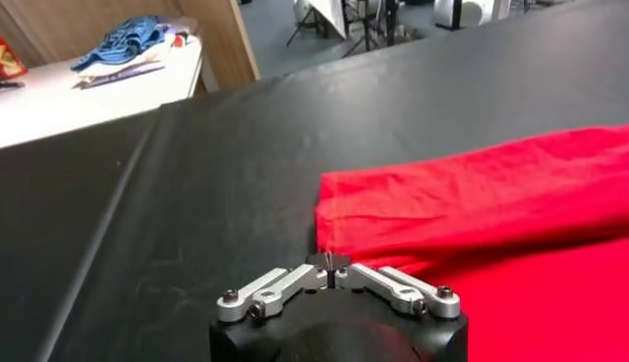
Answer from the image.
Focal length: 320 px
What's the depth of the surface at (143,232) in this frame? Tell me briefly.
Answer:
From the viewpoint of this photo, the surface at (143,232) is 33.5 cm away.
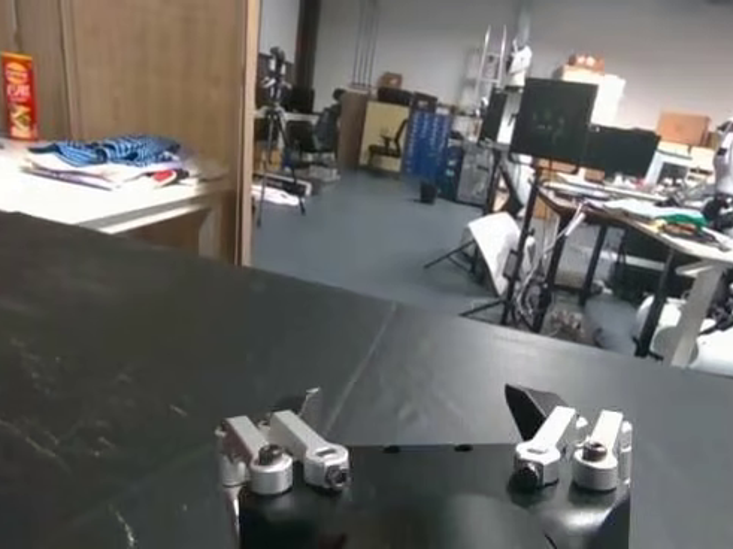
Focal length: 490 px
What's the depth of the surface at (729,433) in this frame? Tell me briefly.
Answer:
From the viewpoint of this photo, the surface at (729,433) is 43.2 cm away.
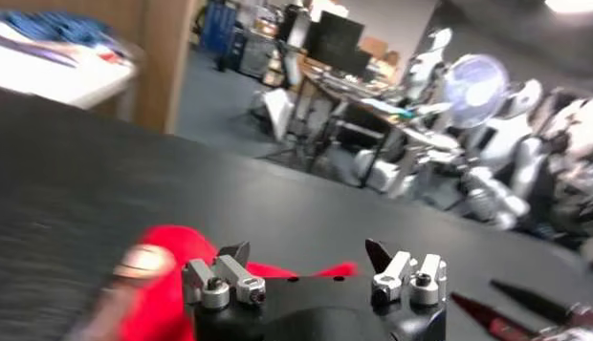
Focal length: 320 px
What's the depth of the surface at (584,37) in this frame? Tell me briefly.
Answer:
From the viewpoint of this photo, the surface at (584,37) is 562.9 cm away.
